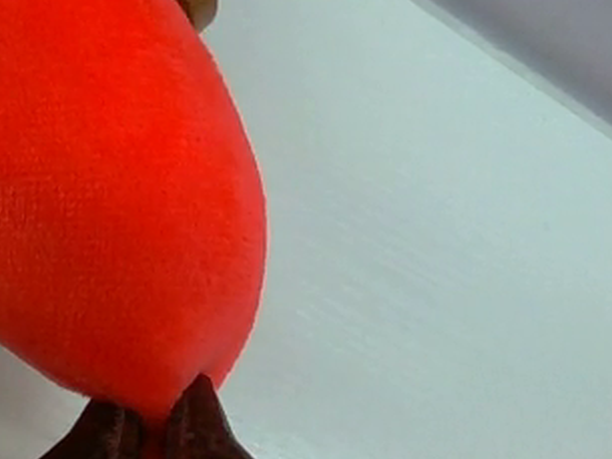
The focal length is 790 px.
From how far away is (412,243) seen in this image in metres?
0.273

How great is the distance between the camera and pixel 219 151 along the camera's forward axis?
128 mm

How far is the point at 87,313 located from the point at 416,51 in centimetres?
19.7

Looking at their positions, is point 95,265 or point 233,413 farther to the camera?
point 233,413

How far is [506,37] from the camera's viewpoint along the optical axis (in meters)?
0.291

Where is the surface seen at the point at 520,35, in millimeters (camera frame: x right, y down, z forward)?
(72, -66, 288)

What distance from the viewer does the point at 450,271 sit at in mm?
278

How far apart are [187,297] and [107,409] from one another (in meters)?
0.021

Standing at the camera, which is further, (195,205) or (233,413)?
(233,413)

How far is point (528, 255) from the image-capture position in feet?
0.963

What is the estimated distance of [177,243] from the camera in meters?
0.121

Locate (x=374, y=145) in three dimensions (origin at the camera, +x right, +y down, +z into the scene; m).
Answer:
(0.022, -0.028, 0.271)

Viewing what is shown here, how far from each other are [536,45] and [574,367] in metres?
0.115

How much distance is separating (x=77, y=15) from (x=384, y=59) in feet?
0.579

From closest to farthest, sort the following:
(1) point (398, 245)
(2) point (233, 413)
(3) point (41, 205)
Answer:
(3) point (41, 205) < (2) point (233, 413) < (1) point (398, 245)

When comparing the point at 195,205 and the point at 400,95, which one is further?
the point at 400,95

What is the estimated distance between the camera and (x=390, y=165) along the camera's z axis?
27.3 cm

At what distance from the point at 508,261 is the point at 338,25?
10.1cm

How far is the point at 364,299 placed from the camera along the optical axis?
10.34 inches

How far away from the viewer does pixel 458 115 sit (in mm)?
288

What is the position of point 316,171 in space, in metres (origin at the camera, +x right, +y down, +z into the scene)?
(0.003, -0.018, 0.261)

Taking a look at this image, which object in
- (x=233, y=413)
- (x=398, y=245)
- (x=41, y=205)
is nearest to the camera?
(x=41, y=205)

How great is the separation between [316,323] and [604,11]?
13.1 centimetres
